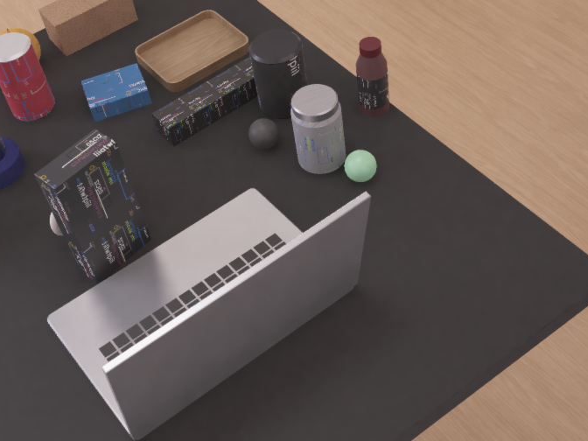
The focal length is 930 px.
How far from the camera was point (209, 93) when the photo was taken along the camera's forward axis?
1.352m

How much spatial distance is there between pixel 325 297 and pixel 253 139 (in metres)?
0.297

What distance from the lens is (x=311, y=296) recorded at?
1.062m

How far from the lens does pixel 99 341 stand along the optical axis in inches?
44.01

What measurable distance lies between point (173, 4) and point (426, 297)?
0.733 meters

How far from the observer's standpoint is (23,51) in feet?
4.363

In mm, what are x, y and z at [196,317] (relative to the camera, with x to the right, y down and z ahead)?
(-94, 93, 902)

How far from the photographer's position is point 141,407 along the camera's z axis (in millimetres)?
974

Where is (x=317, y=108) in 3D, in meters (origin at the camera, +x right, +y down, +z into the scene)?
(0.030, -0.144, 1.193)

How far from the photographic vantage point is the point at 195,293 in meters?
1.148

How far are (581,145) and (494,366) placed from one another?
1.583 m

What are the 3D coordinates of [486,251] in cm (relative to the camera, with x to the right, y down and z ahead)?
(23.8, 3.8, 115.3)

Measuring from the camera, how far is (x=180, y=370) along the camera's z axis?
972 millimetres

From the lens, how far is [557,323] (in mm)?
1090

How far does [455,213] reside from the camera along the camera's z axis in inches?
47.22

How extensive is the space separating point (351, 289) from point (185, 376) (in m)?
0.247

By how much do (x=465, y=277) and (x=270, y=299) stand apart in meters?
0.271

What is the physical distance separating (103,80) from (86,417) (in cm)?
56.1

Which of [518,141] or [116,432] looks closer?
[116,432]
